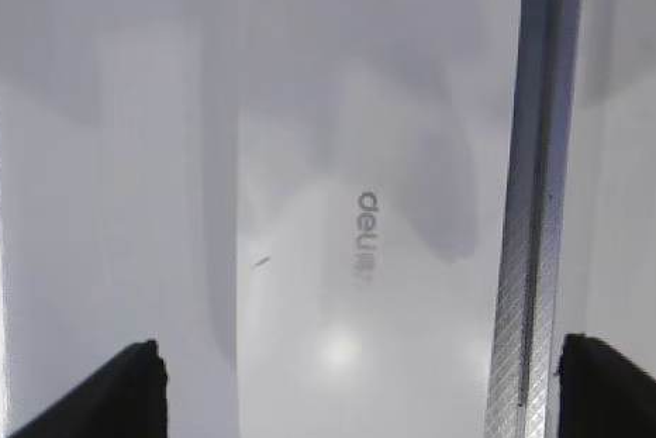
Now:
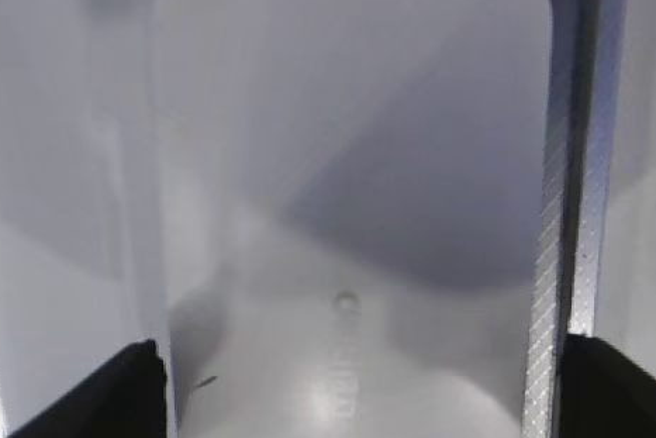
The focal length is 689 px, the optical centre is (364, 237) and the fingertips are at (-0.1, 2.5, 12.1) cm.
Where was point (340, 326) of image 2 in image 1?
[363, 217]
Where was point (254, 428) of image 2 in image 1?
[295, 307]
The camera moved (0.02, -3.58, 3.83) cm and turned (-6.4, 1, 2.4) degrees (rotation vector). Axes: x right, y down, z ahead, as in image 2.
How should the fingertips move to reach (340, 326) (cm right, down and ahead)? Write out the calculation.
Match in image 1: (363, 217)
Lens distortion: small
Without the rotation = (363, 217) rotated by (6.4, -1, -2.4) degrees = (348, 140)
Disparity in y = 140 - 326 = -186 px
Pixels from centre = 140 - 237 = -97 px
Depth = (focal length * move down - pixels from centre * move ahead) / disparity = (689 * (-3.58) - (-97) * 3.83) / (-186) = (-2466.62 - (-371.51)) / (-186) = -2095.11 / (-186) = 11.3 cm
Right of the camera = (x - centre x) * depth / focal length = (340 - 364) * 11.3 / 689 = -0.4 cm
Down from the camera = (y - centre y) * depth / focal length = (326 - 237) * 11.3 / 689 = 1.5 cm
Offset = (right, down, depth) - fingertips = (-0.4, 1.5, 11.3) - (-0.1, 2.5, 12.1) = (-0.3, -1.0, -0.8) cm
If I closed now, would that point be between the fingertips? maybe
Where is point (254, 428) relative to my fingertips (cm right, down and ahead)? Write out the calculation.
Match in image 1: (295, 307)
Lens distortion: small
Without the rotation = (295, 307) rotated by (6.4, -1, -2.4) degrees = (285, 233)
Disparity in y = 233 - 428 = -195 px
Pixels from centre = 233 - 237 = -4 px
Depth = (focal length * move down - pixels from centre * move ahead) / disparity = (689 * (-3.58) - (-4) * 3.83) / (-195) = (-2466.62 - (-15.32)) / (-195) = -2451.3 / (-195) = 12.6 cm
Right of the camera = (x - centre x) * depth / focal length = (254 - 364) * 12.6 / 689 = -2.0 cm
Down from the camera = (y - centre y) * depth / focal length = (428 - 237) * 12.6 / 689 = 3.5 cm
Offset = (right, down, depth) - fingertips = (-2.0, 3.5, 12.6) - (-0.1, 2.5, 12.1) = (-1.9, 1.0, 0.5) cm
If I closed now, would that point be between the fingertips? maybe
